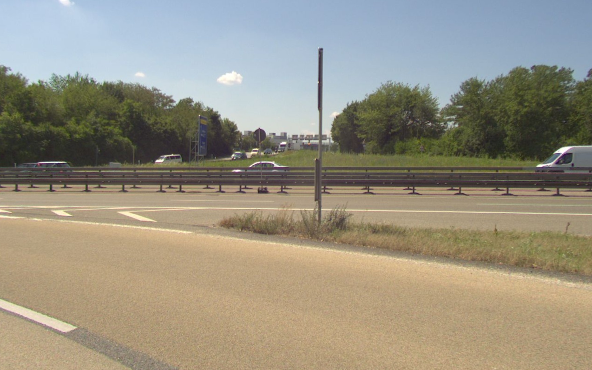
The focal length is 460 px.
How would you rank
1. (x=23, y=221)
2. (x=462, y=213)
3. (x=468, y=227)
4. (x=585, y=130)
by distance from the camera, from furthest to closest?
(x=585, y=130), (x=462, y=213), (x=23, y=221), (x=468, y=227)

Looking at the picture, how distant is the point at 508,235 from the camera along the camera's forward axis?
26.6ft

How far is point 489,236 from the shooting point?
7925mm

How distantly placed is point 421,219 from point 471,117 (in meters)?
63.2

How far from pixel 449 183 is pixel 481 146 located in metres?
53.7

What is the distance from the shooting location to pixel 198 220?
10.0m

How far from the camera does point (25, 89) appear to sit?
7099 cm

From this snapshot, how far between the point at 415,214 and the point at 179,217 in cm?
586

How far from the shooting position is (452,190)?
2236 cm

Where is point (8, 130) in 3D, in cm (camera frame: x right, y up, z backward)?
(-4267, 771, -6539)

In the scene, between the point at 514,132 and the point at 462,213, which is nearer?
the point at 462,213

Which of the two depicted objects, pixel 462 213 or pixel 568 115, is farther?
pixel 568 115

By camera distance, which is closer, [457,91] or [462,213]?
[462,213]

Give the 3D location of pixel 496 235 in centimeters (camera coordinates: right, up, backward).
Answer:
(334, -81, -814)

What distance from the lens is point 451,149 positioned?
74.1 meters

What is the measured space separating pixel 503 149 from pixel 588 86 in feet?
42.0

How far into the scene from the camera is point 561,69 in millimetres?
69014

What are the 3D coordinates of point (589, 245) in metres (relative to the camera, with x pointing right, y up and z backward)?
(4.71, -0.93, -7.95)

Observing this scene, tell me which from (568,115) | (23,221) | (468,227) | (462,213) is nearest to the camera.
(468,227)

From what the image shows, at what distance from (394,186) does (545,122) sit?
188 feet

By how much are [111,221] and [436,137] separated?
253 ft

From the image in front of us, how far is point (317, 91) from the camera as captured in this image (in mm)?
8327

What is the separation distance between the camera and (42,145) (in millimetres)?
67334
